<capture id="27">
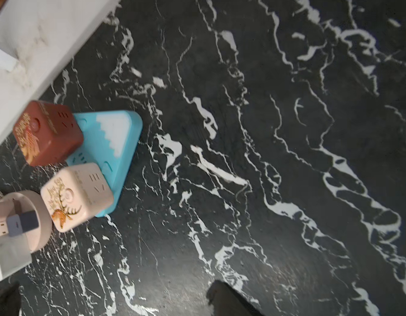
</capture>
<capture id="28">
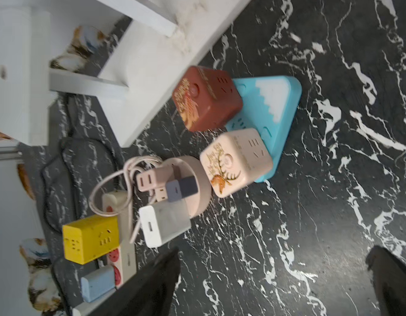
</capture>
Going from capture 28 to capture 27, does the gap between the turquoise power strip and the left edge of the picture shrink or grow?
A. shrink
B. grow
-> A
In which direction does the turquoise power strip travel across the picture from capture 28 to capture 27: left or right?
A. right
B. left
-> B
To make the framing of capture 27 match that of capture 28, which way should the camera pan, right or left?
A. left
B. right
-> A
